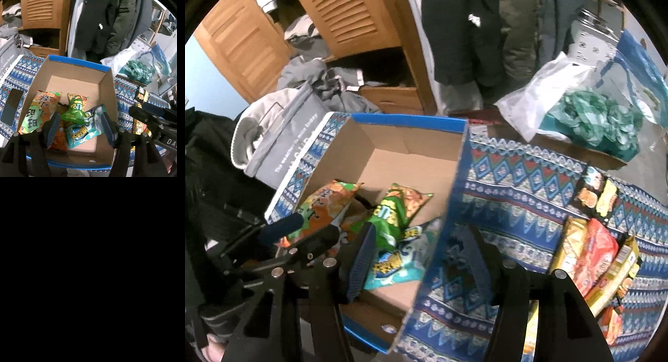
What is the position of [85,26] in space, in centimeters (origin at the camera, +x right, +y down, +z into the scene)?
(-1.0, -37.3, 39.7)

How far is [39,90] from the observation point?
23.1cm

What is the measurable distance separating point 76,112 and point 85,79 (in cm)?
16.6

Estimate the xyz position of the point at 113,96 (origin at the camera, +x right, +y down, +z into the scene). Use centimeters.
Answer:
(7.1, 2.1, 23.4)

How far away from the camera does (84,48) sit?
19.49 inches

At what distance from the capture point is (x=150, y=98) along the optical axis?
0.416 metres

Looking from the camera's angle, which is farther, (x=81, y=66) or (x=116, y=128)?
(x=81, y=66)

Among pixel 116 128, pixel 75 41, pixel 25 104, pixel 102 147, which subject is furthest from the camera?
pixel 75 41

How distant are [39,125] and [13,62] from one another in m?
0.420

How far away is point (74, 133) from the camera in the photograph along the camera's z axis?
218 millimetres

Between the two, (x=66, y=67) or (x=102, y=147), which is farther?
(x=66, y=67)

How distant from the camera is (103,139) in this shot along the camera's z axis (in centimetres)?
21.5

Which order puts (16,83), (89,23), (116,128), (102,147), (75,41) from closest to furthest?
1. (116,128)
2. (102,147)
3. (16,83)
4. (89,23)
5. (75,41)

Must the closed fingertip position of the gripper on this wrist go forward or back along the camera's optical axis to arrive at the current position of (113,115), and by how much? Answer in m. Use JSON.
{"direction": "forward", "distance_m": 0.075}

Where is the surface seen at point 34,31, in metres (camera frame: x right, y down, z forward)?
(-0.555, -0.621, 0.599)

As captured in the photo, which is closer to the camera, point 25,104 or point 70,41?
point 25,104

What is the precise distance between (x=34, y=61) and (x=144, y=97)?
1.948 feet

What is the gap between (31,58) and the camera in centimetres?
33.7

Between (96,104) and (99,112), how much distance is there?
2.42 inches

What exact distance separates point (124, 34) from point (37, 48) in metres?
0.755

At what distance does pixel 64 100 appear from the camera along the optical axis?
295mm

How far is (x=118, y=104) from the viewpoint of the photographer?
0.321 m

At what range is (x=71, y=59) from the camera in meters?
0.262

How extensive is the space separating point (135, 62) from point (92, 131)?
50.2 cm

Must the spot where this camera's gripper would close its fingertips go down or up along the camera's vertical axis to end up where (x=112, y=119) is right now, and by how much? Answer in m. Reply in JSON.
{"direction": "down", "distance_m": 0.041}

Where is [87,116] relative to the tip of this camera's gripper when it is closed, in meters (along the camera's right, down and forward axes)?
(0.012, 0.052, 0.133)

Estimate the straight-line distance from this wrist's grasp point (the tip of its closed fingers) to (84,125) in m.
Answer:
0.132
